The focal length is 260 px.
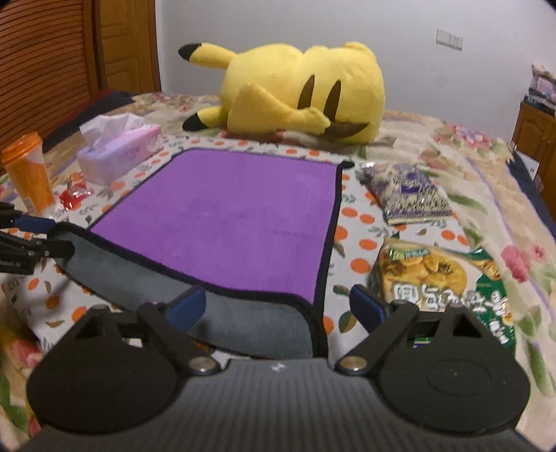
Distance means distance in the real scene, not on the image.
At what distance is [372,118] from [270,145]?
0.23 m

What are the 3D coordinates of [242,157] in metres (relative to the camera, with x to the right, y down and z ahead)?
(-0.063, -0.123, 0.431)

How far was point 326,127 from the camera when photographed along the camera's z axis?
48.3cm

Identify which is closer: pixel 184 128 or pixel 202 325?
pixel 202 325

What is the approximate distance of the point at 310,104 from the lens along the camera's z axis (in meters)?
0.49

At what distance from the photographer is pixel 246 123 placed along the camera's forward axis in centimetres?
50.3

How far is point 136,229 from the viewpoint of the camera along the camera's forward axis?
27.8 centimetres

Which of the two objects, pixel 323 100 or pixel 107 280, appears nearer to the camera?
pixel 107 280

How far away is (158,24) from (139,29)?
0.21 metres

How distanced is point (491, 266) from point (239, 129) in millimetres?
518

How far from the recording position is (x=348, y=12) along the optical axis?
105.5 centimetres

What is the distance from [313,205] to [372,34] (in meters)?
1.43

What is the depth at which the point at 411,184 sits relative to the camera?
1.069ft

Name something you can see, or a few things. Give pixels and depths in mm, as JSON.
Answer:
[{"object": "green snack bag", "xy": [441, 278], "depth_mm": 185}, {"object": "purple packet", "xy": [407, 193], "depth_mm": 315}]

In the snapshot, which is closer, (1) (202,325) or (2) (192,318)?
(2) (192,318)

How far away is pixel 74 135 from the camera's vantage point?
56.2 cm

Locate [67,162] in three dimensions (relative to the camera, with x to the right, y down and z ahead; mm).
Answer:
(-526, -165, 462)

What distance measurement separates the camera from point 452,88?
112.0 centimetres
